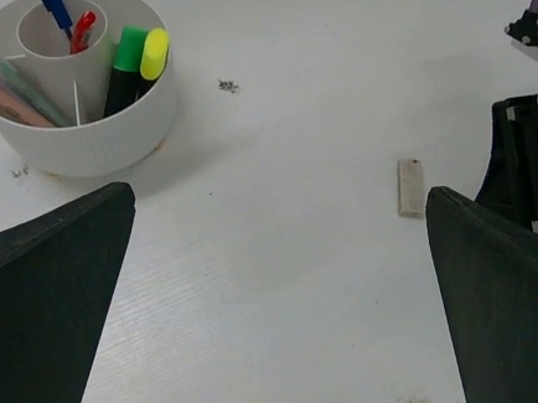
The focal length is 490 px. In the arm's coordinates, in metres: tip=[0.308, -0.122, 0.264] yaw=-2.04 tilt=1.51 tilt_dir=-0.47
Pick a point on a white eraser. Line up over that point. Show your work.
White eraser: at (408, 187)
Where the gripper would land: (249, 360)
Offset right in the image: about 0.131 m
Offset up in the image: about 0.142 m
Image right, in the arm's axes = (cos(yaw), sin(yaw)) = (cos(-2.04), sin(-2.04)) = (-0.452, -0.892)
Image up, in the arm's axes = (-sin(yaw), cos(yaw)) = (0.892, -0.452)
Move = offset right * image right + offset up * image up = 0.131 * (-0.452, -0.892) + 0.142 * (0.892, -0.452) = (0.067, -0.181) m
Target = tip + move = (0.308, -0.122) + (0.067, -0.181) = (0.375, -0.303) m
Length of the move = sqrt(0.067^2 + (-0.181)^2) = 0.193 m
Lined up to begin with (within 0.02 m)? 0.193 >= 0.02, so no
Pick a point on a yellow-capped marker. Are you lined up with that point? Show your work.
Yellow-capped marker: at (155, 53)
Where the gripper would land: (249, 360)
Offset right in the image: about -0.079 m
Offset up in the image: about 0.166 m
Image right, in the arm's axes = (cos(yaw), sin(yaw)) = (cos(-2.04), sin(-2.04)) = (-0.452, -0.892)
Image up, in the arm's axes = (-sin(yaw), cos(yaw)) = (0.892, -0.452)
Move = offset right * image right + offset up * image up = -0.079 * (-0.452, -0.892) + 0.166 * (0.892, -0.452) = (0.184, -0.005) m
Target = tip + move = (0.308, -0.122) + (0.184, -0.005) = (0.492, -0.127) m
Length of the move = sqrt(0.184^2 + (-0.005)^2) = 0.184 m
Lined up (within 0.02 m)? 0.184 >= 0.02, so no
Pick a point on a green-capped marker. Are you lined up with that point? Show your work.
Green-capped marker: at (128, 52)
Where the gripper would land: (249, 360)
Offset right in the image: about -0.104 m
Offset up in the image: about 0.185 m
Image right, in the arm's axes = (cos(yaw), sin(yaw)) = (cos(-2.04), sin(-2.04)) = (-0.452, -0.892)
Image up, in the arm's axes = (-sin(yaw), cos(yaw)) = (0.892, -0.452)
Move = offset right * image right + offset up * image up = -0.104 * (-0.452, -0.892) + 0.185 * (0.892, -0.452) = (0.212, 0.009) m
Target = tip + move = (0.308, -0.122) + (0.212, 0.009) = (0.520, -0.113) m
Length of the move = sqrt(0.212^2 + 0.009^2) = 0.212 m
Lined up (within 0.02 m)? 0.212 >= 0.02, so no
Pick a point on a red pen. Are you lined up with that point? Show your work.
Red pen: at (82, 30)
Where the gripper would land: (249, 360)
Offset right in the image: about -0.142 m
Offset up in the image: about 0.202 m
Image right, in the arm's axes = (cos(yaw), sin(yaw)) = (cos(-2.04), sin(-2.04)) = (-0.452, -0.892)
Image up, in the arm's axes = (-sin(yaw), cos(yaw)) = (0.892, -0.452)
Move = offset right * image right + offset up * image up = -0.142 * (-0.452, -0.892) + 0.202 * (0.892, -0.452) = (0.244, 0.035) m
Target = tip + move = (0.308, -0.122) + (0.244, 0.035) = (0.552, -0.087) m
Length of the move = sqrt(0.244^2 + 0.035^2) = 0.246 m
Lined up (within 0.02 m)? 0.246 >= 0.02, so no
